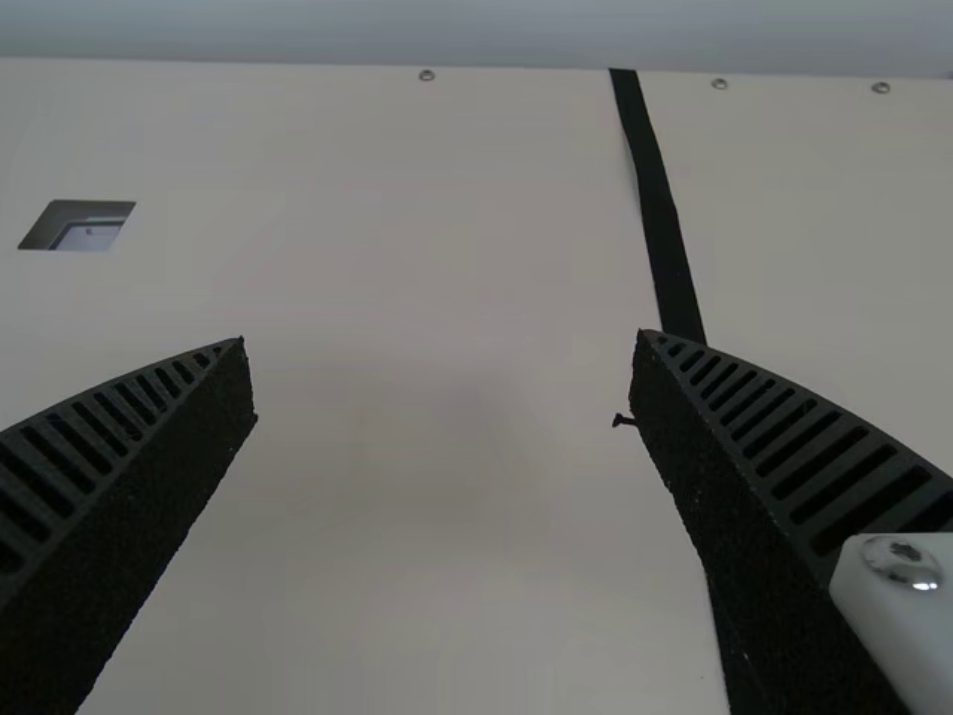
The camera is 268 millimeters above the work surface.
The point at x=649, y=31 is 15 millimeters above the work surface.
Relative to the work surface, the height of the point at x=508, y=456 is 0 millimeters.
